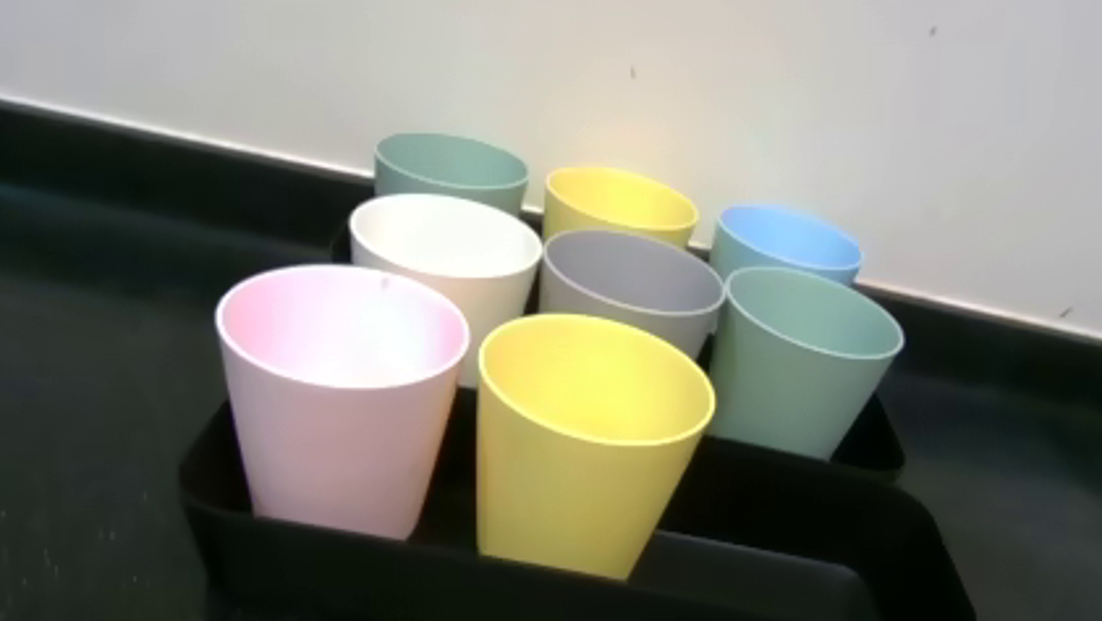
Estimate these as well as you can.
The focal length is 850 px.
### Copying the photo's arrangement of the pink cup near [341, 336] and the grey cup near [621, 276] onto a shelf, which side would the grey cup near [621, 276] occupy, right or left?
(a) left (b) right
(b) right

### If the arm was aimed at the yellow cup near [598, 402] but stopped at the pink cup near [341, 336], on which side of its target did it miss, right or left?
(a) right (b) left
(b) left

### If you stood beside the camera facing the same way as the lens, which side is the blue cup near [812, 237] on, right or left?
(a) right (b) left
(a) right

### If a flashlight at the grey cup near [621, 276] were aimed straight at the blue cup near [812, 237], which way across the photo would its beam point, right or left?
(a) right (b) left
(a) right

